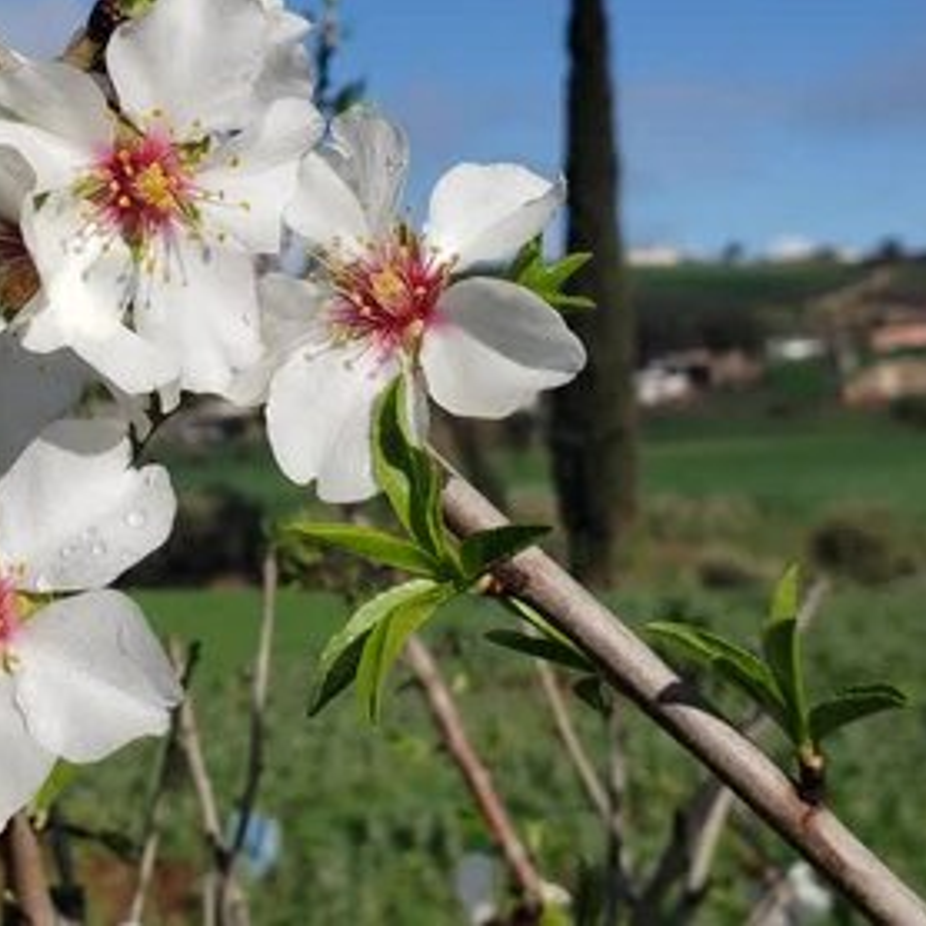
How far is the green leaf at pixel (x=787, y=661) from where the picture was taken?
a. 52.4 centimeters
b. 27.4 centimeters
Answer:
b. 27.4 centimeters
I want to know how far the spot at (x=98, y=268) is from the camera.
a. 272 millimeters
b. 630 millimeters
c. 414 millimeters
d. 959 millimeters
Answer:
a. 272 millimeters
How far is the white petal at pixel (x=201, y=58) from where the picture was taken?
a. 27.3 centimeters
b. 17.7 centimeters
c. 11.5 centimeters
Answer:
a. 27.3 centimeters
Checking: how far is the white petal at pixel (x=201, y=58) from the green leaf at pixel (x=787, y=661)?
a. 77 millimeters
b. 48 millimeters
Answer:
a. 77 millimeters
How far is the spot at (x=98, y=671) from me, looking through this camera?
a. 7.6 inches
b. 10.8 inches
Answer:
b. 10.8 inches
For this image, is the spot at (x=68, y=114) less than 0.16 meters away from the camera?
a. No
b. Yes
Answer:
a. No
